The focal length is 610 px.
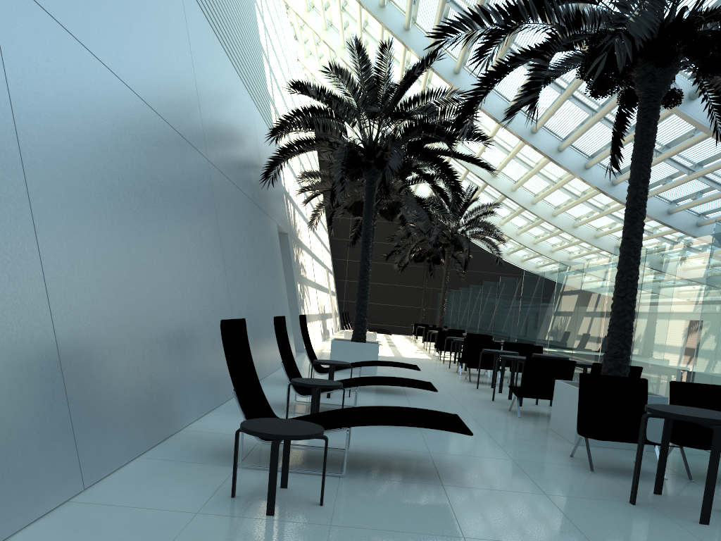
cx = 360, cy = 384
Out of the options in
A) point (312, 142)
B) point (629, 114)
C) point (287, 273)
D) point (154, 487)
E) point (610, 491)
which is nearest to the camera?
point (154, 487)

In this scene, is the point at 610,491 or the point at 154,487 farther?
the point at 610,491

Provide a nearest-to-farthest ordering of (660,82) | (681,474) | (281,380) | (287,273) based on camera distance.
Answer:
(681,474)
(660,82)
(281,380)
(287,273)

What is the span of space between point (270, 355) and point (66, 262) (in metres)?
7.39

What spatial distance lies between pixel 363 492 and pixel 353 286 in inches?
1324

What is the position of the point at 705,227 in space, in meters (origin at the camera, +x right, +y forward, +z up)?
(10.38, 18.49, 4.75)

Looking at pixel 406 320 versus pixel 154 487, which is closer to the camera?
pixel 154 487

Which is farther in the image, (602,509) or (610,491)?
(610,491)

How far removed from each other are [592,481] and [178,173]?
18.2ft

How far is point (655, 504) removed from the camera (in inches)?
192

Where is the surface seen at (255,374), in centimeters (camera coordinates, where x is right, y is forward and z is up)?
(-97, 563, 10)

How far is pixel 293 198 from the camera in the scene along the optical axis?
19585 mm

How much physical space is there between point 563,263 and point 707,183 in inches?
246

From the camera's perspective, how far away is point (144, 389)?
5.23m

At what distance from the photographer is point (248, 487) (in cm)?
439

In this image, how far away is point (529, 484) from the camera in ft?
16.9

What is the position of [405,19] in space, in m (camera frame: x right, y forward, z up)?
(1.27, 17.46, 10.39)

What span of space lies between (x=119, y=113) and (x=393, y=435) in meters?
4.07

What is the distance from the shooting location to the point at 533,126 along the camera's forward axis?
18.2 metres

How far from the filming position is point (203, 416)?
22.3 feet

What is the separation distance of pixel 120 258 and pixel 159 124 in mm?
2318

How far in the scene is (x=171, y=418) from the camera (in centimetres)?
579

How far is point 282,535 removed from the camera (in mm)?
3530
